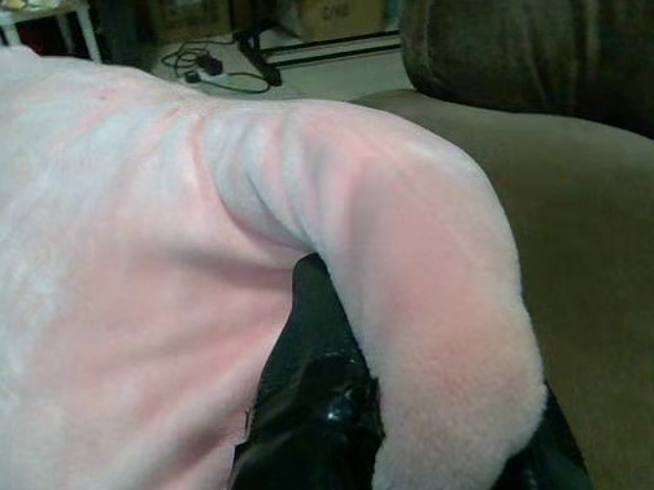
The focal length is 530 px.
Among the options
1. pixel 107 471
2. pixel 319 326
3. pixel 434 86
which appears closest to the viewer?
pixel 319 326

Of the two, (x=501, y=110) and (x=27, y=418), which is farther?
(x=501, y=110)

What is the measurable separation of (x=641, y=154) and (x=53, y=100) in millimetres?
548

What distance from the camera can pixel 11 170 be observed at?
0.152 meters

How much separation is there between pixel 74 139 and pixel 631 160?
528 millimetres

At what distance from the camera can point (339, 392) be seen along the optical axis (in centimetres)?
6.1

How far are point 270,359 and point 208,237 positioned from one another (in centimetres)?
4.7

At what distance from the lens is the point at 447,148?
7.6 cm

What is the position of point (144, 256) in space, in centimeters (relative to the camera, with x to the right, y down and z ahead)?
(-4.0, 0.2, 11.7)

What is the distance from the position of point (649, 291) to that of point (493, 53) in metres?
0.363

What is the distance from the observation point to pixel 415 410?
0.058 metres

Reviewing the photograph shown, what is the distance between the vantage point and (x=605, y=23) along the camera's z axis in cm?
56.1

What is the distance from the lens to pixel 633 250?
378mm

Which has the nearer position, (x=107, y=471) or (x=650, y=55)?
(x=107, y=471)

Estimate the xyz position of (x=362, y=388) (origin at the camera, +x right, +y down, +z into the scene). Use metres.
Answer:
(0.004, 0.017, 0.062)

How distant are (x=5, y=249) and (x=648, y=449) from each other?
29.7cm

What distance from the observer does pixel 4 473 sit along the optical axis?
0.378 feet

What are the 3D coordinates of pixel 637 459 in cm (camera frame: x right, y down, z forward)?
(15.6, 10.8, 26.4)

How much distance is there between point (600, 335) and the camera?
317mm

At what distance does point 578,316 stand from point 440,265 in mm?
307

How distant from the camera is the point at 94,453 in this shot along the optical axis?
10.6 cm

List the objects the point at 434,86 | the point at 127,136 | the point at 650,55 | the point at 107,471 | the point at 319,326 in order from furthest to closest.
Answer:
the point at 434,86, the point at 650,55, the point at 127,136, the point at 107,471, the point at 319,326

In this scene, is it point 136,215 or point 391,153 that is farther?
point 136,215
